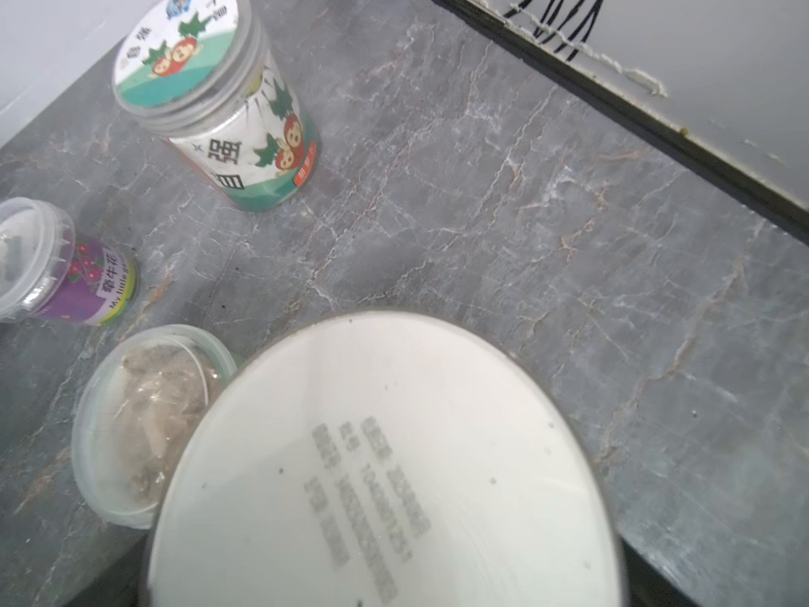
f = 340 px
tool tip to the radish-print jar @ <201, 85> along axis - 126 mm
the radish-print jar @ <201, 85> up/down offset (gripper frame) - 102 mm up
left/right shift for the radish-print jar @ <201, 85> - 87 mm left
